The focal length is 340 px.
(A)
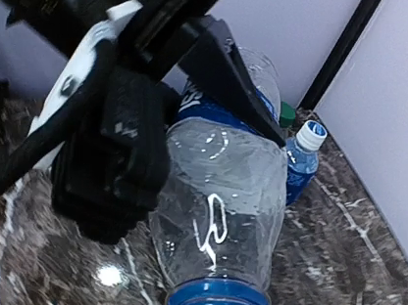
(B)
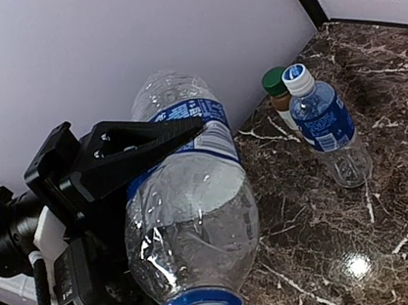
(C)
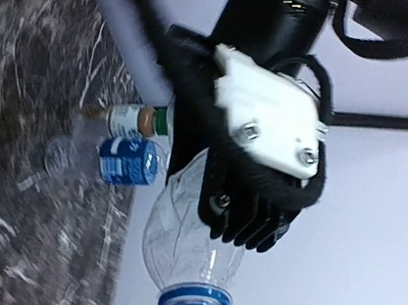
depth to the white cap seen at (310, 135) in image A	36.6 cm
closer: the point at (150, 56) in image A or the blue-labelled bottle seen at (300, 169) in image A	The point at (150, 56) in image A
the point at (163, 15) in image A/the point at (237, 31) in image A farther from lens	The point at (237, 31) in image A
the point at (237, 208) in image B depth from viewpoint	14.8 cm
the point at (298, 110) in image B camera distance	37.7 cm
